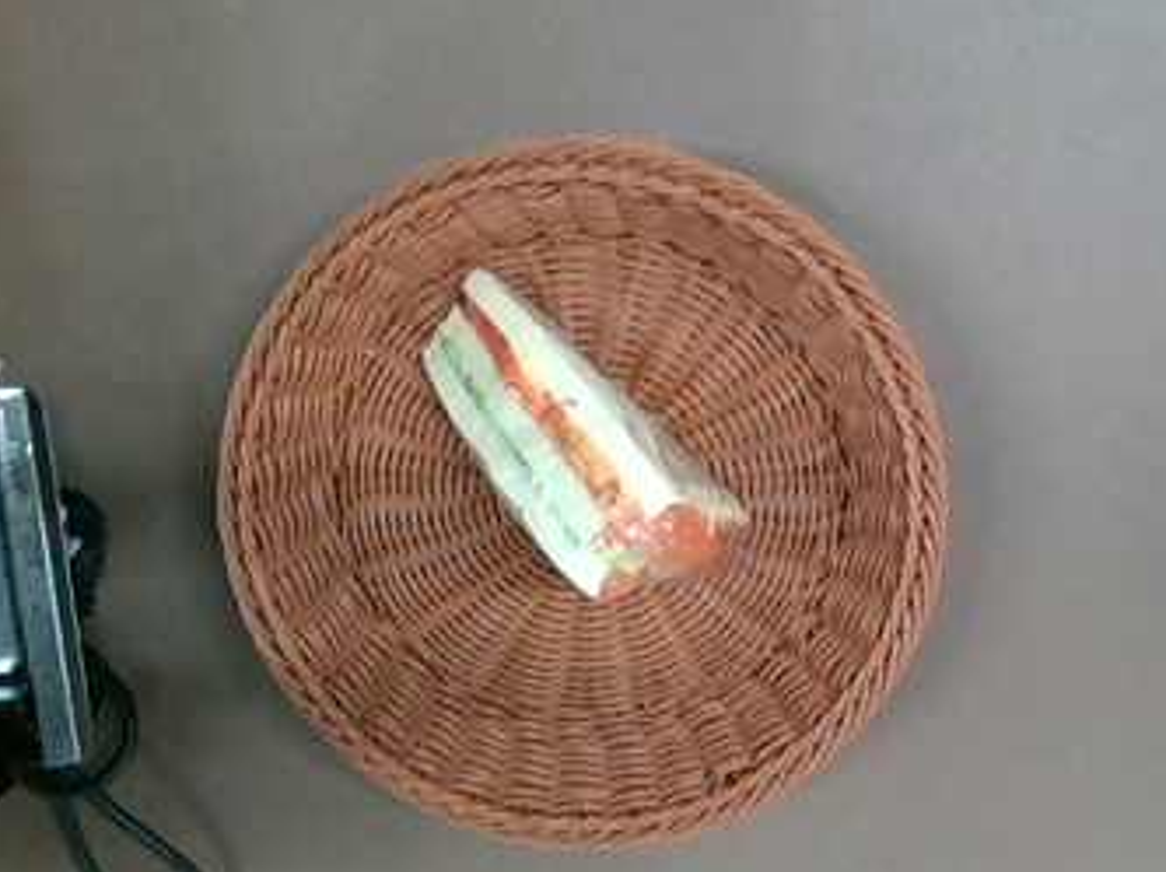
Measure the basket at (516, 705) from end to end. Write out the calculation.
Actual span ≈ 28.9 cm
Opposite edges: (218, 492), (943, 492)
Apparent span = 943 - 218 = 725 px
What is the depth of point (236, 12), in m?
0.548
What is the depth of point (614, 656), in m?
0.604
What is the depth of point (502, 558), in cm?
59.3
